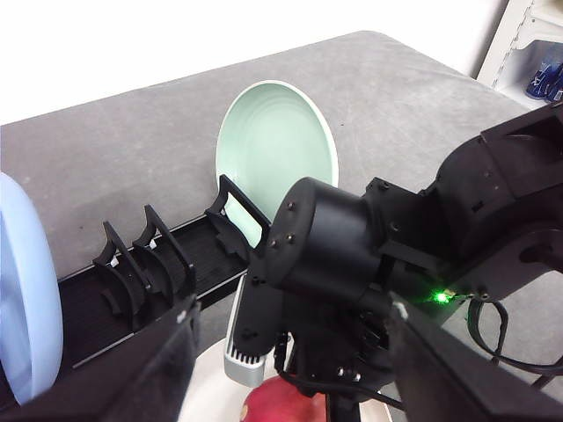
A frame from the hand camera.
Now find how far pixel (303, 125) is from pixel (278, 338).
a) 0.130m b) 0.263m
b

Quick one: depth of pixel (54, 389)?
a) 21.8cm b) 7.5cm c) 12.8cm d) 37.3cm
b

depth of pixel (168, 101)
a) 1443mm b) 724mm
b

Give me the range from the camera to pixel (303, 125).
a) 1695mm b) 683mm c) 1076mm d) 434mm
d

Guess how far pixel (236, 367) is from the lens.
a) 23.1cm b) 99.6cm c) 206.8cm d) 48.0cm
a

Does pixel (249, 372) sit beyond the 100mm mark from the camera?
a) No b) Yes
b

